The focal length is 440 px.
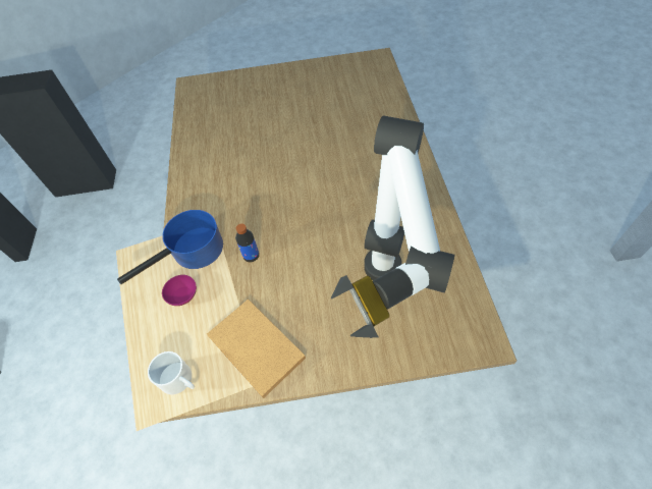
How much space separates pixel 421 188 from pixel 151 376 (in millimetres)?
832

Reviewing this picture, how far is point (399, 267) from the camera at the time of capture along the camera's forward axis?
3.073 feet

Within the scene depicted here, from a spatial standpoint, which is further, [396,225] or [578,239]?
[578,239]

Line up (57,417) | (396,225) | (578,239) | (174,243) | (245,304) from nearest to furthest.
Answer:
(396,225) < (245,304) < (174,243) < (57,417) < (578,239)

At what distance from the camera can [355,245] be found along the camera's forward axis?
142.3 centimetres

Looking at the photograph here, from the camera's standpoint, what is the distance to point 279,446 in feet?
5.953

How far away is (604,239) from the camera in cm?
227.9

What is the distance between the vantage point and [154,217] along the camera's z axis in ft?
8.392

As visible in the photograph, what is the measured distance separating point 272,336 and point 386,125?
647 mm

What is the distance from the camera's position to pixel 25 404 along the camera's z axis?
6.496 ft

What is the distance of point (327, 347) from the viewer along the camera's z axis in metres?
1.232

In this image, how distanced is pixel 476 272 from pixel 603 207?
4.994 ft

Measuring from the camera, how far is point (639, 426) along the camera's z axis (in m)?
1.773

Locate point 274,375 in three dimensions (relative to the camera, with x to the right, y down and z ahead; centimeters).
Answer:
(-13.7, 34.8, 117.3)

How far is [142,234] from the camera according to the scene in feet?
8.172

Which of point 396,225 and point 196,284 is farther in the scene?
point 196,284

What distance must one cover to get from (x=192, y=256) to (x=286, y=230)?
0.317 meters

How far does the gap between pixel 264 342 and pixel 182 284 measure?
0.342m

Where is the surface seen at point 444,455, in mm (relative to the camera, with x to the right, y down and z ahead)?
(473, 843, 1757)

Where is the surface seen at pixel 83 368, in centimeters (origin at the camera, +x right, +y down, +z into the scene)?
(-113.7, 57.9, 206.2)

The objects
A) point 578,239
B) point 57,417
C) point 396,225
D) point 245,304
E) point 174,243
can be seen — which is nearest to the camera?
point 396,225

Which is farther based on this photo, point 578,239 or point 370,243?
point 578,239

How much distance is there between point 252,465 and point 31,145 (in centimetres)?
200.5
